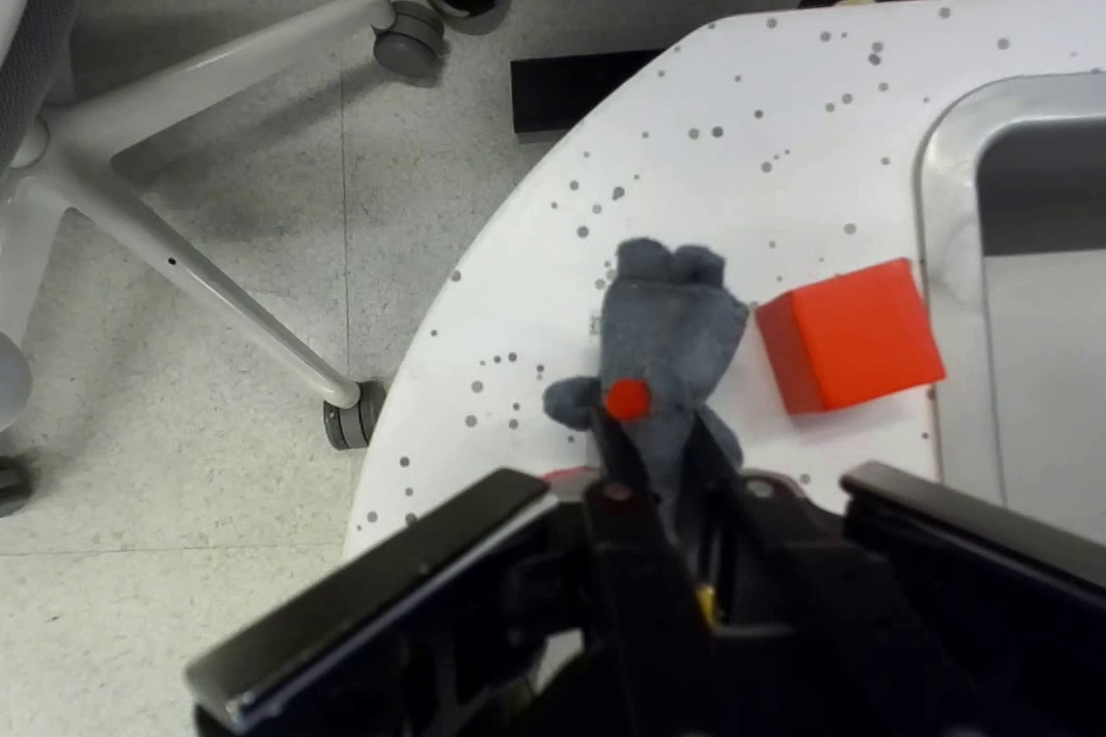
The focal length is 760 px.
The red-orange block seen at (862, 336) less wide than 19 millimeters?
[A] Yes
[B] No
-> B
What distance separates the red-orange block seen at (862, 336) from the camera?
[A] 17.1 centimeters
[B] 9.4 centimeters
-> A
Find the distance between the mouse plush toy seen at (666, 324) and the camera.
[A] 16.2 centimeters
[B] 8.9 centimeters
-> A
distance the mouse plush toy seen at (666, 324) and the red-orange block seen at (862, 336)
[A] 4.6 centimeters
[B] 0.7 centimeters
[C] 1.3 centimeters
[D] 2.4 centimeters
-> A
